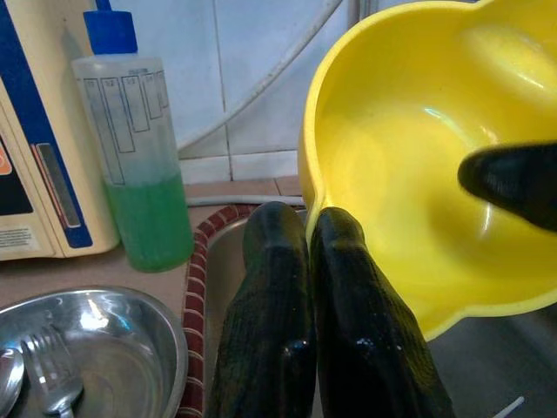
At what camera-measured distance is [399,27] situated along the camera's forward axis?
0.436 ft

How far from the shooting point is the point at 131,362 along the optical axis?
21.0cm

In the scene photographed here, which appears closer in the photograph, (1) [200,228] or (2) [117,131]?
(2) [117,131]

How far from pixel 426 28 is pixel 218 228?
0.283 m

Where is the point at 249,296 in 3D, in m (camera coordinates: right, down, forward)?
(-0.006, 0.016, 0.064)

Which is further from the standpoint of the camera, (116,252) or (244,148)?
(244,148)

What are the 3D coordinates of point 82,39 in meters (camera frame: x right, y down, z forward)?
(-0.146, -0.124, 0.255)

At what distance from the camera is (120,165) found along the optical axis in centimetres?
25.4

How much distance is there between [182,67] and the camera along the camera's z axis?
0.399 meters

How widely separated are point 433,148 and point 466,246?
0.049 meters

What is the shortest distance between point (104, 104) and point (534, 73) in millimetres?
245

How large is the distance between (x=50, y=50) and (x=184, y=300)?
0.636 feet

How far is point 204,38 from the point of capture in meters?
0.391

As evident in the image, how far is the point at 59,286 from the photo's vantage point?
278mm

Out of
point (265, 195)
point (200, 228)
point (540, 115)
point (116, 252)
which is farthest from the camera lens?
point (265, 195)

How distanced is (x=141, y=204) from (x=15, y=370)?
0.127 meters

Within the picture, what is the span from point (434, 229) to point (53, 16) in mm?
267

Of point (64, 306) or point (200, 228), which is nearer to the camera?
point (64, 306)

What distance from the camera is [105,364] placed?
21.2 centimetres

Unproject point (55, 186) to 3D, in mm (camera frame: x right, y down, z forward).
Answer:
(-168, -16, 258)

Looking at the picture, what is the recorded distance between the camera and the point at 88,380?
0.206m

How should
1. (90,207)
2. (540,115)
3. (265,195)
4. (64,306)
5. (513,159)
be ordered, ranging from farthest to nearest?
(265,195) → (90,207) → (64,306) → (540,115) → (513,159)

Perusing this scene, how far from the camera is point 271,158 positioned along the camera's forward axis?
0.464m
